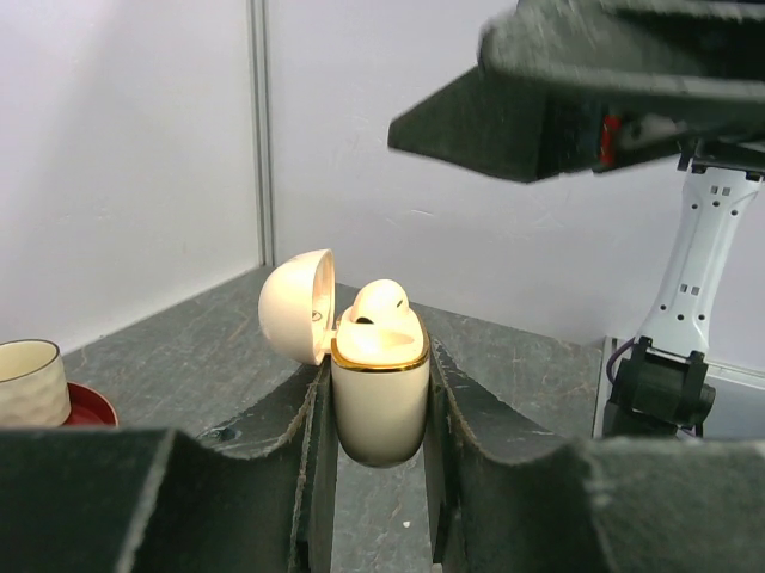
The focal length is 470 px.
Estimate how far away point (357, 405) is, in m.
0.102
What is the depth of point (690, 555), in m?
0.029
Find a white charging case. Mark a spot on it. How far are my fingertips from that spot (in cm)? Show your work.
Where the fingertips would meet: pixel (384, 347), depth: about 14.9 cm
White charging case: pixel (380, 361), depth: about 10.1 cm
Ahead = object depth - fingertip depth = 10.1 - 14.9 = -4.8 cm
Right of the fingertips: about 0.0 cm
Down from the fingertips: about -0.3 cm
Straight-line distance = sqrt(ahead^2 + right^2 + down^2) = sqrt((-4.8)^2 + 0.0^2 + (-0.3)^2) = 4.8 cm
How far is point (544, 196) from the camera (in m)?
0.774
